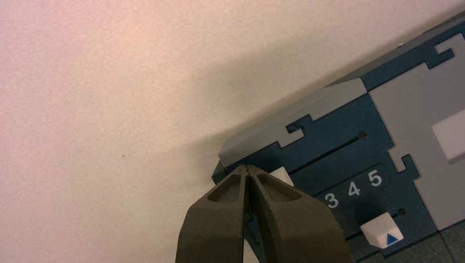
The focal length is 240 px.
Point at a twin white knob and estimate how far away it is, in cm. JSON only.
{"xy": [382, 233], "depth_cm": 13.5}
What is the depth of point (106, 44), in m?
0.231
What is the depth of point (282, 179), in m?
0.141
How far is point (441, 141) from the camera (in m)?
0.144
